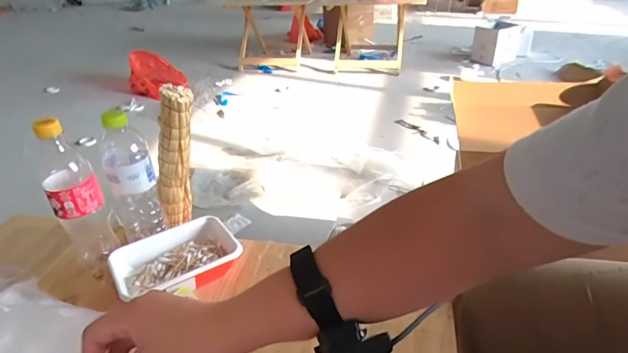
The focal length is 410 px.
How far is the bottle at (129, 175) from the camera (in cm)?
60.7
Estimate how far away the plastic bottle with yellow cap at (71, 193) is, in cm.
56.8
